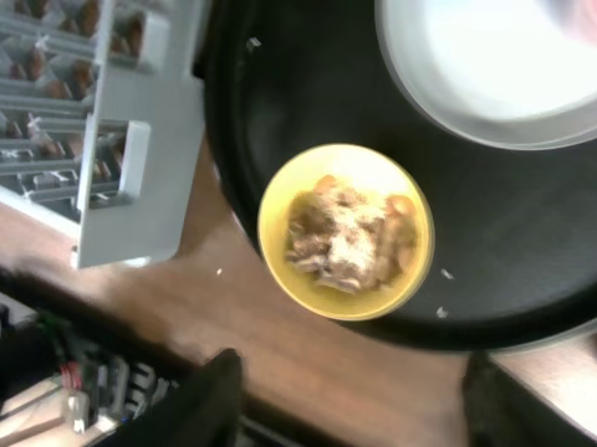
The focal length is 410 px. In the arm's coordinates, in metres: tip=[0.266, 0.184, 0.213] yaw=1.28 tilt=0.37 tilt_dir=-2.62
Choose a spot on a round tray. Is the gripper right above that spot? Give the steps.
Round tray: pixel (581, 225)
Spot straight below the gripper: (427, 224)
Gap right in the picture ≈ 0.103 m
Gap up in the picture ≈ 0.001 m
Picture right, in the arm's axes = (cos(yaw), sin(yaw)) = (cos(1.28), sin(1.28)) = (0.287, 0.958)
Picture up, in the arm's axes = (-sin(yaw), cos(yaw)) = (-0.958, 0.287)
Move = gap right * picture right + gap up * picture up = 0.103 * (0.287, 0.958) + 0.001 * (-0.958, 0.287) = (0.029, 0.099) m
Target = tip + move = (0.266, 0.184) + (0.029, 0.099) = (0.295, 0.283) m
Distance to move = sqrt(0.029^2 + 0.099^2) = 0.103 m
Lined up (within 0.02 m)? 0.103 >= 0.02, so no
